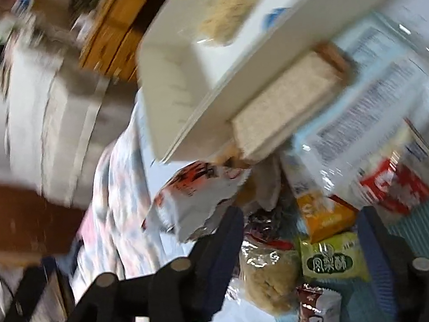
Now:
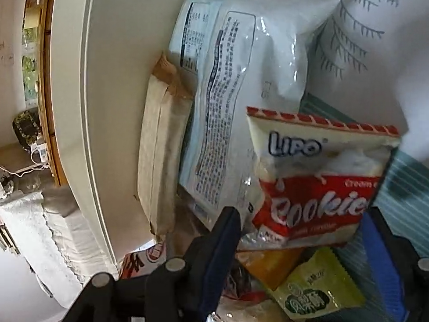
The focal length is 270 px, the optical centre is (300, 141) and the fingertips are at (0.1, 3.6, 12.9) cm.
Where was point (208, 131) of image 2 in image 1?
[349, 114]
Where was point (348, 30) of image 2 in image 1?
out of view
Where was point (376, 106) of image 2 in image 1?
out of view
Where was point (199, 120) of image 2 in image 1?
[345, 104]
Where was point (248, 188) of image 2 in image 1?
[362, 161]
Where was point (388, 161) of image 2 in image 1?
out of view
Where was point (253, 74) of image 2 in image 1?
[406, 103]
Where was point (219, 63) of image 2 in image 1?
[385, 82]
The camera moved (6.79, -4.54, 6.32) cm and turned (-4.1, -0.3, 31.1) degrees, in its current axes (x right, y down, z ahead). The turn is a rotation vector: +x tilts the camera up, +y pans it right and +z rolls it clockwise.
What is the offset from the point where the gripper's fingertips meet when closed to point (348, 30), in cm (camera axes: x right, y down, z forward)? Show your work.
Match in image 1: out of view, so can't triangulate
Estimated depth ≈ 12.2 cm
Right of the camera ≈ 2.3 cm
Down from the camera ≈ -5.4 cm
From the fingertips = (right, down, depth) − fingertips = (2.3, -5.4, 12.2) − (0.1, 3.6, 12.9) = (2.2, -9.0, -0.7) cm
Between the fingers? no
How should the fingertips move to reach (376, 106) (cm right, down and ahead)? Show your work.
Match in image 1: out of view, so can't triangulate
Estimated depth ≈ 12.4 cm
Right of the camera = (x − centre x) × depth ÷ focal length = (376 − 300) × 12.4 ÷ 270 = 3.5 cm
Down from the camera = (y − centre y) × depth ÷ focal length = (106 − 141) × 12.4 ÷ 270 = -1.6 cm
From the fingertips = (right, down, depth) − fingertips = (3.5, -1.6, 12.4) − (0.1, 3.6, 12.9) = (3.4, -5.2, -0.5) cm
Between the fingers? no
